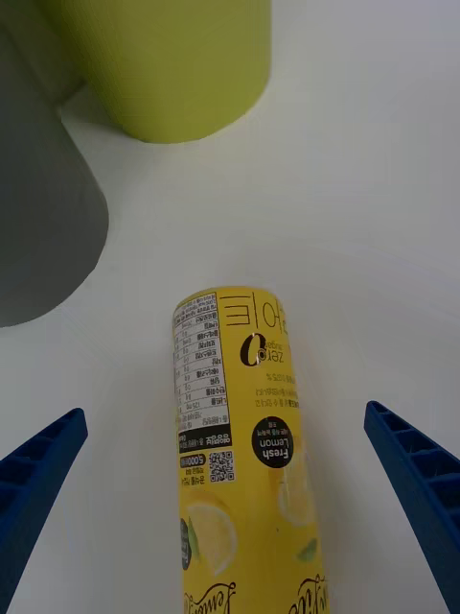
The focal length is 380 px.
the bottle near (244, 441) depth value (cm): 16.2
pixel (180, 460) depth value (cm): 17.5
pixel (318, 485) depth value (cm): 19.5
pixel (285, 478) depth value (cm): 16.0
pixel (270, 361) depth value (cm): 18.1
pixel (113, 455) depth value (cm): 22.6
